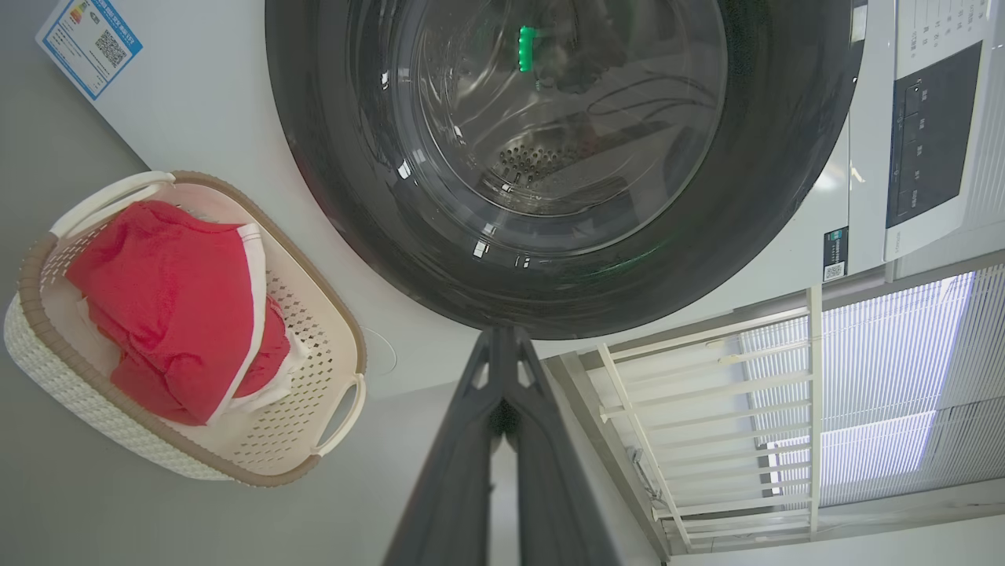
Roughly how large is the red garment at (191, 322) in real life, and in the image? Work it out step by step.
Real size ≈ 20.4 cm
Endpoints: (140, 202), (226, 402)
Apparent size = sqrt((226 - 140)^2 + (402 - 202)^2) = 218 px
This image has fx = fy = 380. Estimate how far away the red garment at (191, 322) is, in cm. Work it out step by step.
Distance = focal length * real size / apparent size = 380 * 20.4 / 218 = 35.6 cm
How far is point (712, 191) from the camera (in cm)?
35.2
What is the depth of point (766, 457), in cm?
178.1
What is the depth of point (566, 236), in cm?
43.5
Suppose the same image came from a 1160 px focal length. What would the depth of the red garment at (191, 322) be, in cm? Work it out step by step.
Distance = focal length * real size / apparent size = 1160 * 20.4 / 218 = 108.6 cm
